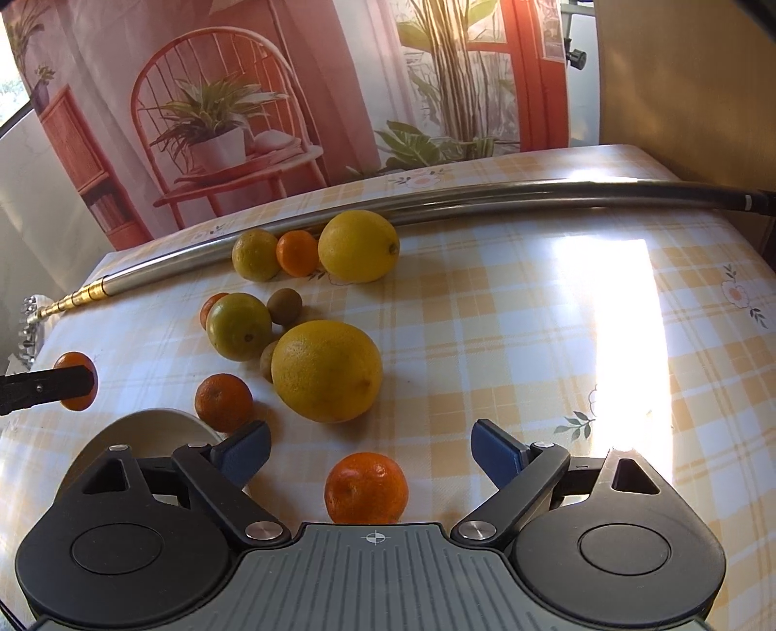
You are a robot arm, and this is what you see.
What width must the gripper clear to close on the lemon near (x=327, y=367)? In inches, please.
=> 2.6 inches or so.
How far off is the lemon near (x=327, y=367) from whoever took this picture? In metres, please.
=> Maybe 0.199 metres.
